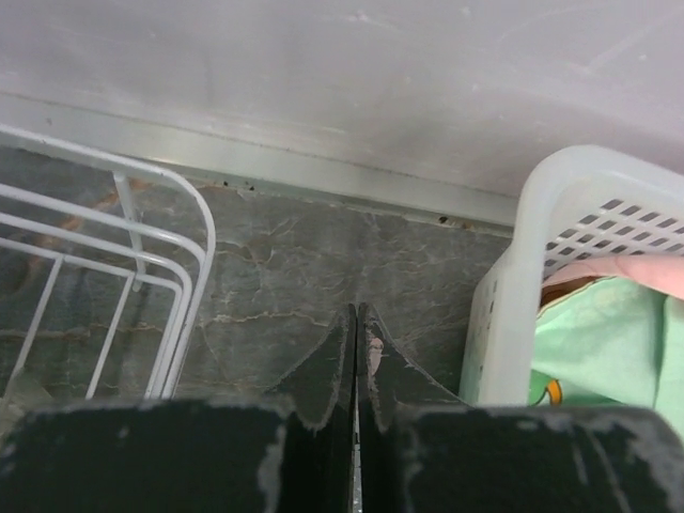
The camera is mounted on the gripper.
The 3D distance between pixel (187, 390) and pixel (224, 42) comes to 0.159 meters.
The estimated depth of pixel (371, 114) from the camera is 0.235 meters.
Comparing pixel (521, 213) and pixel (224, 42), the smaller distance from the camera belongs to pixel (521, 213).
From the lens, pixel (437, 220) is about 0.289 meters away.
